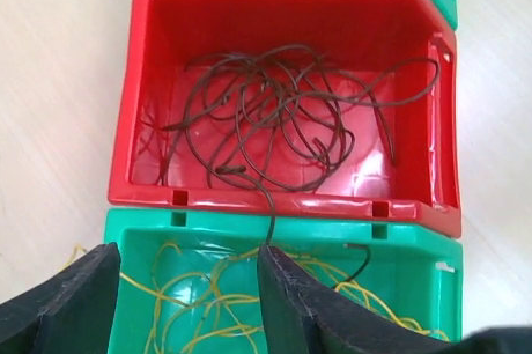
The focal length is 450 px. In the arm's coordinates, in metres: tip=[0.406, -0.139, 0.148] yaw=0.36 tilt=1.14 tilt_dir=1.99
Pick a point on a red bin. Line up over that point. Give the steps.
Red bin: at (371, 23)
Spot straight below the gripper: (218, 281)
Error right in the image ≈ 0.088 m
Error up in the image ≈ 0.132 m
Image right, in the arm's axes = (cos(yaw), sin(yaw)) = (cos(0.36), sin(0.36)) = (0.936, 0.352)
Image up, in the arm's axes = (-sin(yaw), cos(yaw)) = (-0.352, 0.936)
Move = error right × image right + error up × image up = 0.088 × (0.936, 0.352) + 0.132 × (-0.352, 0.936) = (0.036, 0.155) m
New position = tip + move = (0.406, -0.139) + (0.036, 0.155) = (0.442, 0.016) m
Length of the move = √(0.036² + 0.155²) = 0.159 m
Lined up before moving (within 0.02 m)? 0.159 ≥ 0.02, so no
